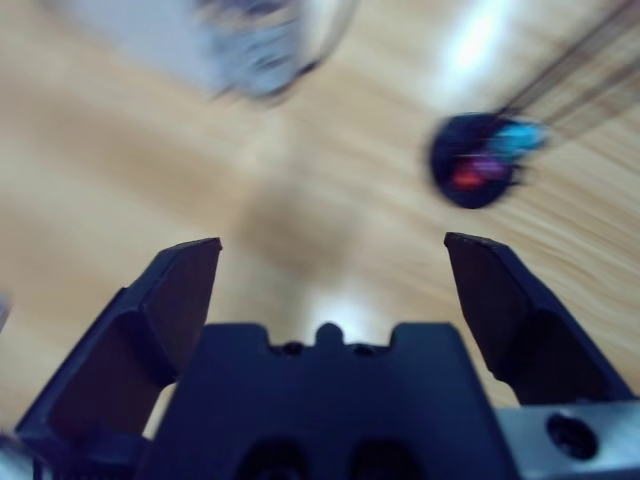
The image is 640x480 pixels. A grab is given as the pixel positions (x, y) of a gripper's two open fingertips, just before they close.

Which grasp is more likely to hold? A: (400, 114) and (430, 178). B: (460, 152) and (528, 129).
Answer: B

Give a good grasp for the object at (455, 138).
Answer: [[493, 110], [524, 177]]

